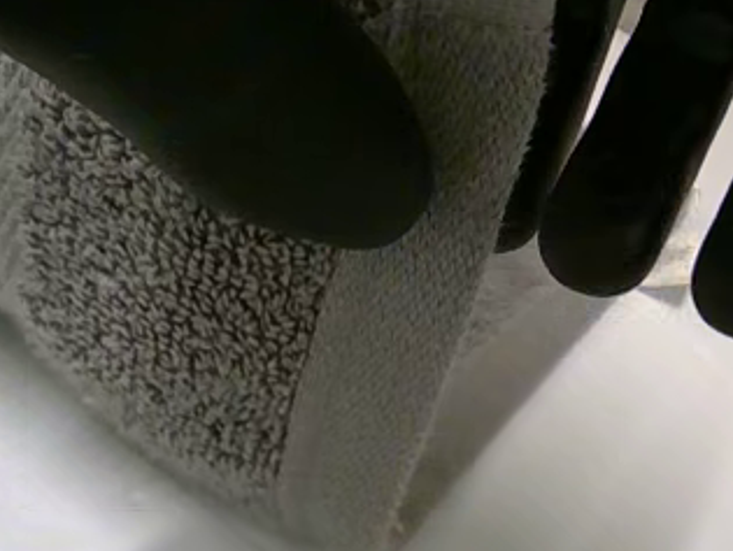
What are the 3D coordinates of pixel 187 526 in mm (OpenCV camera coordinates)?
(-35, 49, 183)

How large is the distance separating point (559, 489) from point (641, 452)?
0.124 ft

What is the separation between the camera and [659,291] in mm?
339

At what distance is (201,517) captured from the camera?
7.31 inches

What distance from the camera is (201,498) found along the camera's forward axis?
0.621ft

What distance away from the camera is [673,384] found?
287 mm

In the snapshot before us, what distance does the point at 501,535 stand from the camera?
20.8 cm

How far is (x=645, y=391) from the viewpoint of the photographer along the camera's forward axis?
0.909 feet

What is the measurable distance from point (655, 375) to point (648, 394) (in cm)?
1.2

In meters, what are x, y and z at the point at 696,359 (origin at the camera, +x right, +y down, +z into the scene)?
(0.114, 0.029, 0.305)

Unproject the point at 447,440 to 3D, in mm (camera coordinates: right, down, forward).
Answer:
(21, 42, 230)

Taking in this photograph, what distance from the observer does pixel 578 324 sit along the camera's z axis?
0.30 m

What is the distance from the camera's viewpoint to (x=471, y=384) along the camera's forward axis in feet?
0.82

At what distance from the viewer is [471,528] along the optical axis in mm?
207
